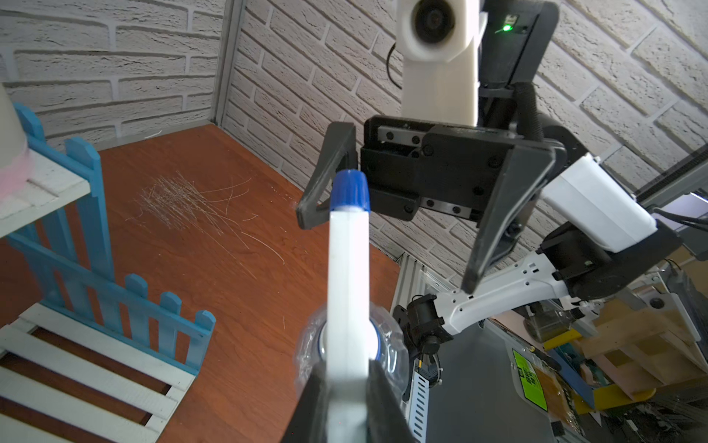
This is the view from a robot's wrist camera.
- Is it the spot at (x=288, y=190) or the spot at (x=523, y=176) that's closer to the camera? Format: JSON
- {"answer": "spot at (x=523, y=176)"}
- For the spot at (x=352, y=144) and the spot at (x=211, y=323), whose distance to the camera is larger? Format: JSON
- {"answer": "spot at (x=211, y=323)"}
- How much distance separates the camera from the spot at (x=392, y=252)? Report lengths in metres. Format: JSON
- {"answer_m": 0.806}
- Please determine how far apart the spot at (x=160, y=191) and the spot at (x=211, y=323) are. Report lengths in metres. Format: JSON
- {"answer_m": 0.410}
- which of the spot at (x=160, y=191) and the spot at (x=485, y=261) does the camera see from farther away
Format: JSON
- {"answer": "spot at (x=160, y=191)"}
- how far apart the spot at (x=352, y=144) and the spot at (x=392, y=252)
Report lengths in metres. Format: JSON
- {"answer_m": 0.656}
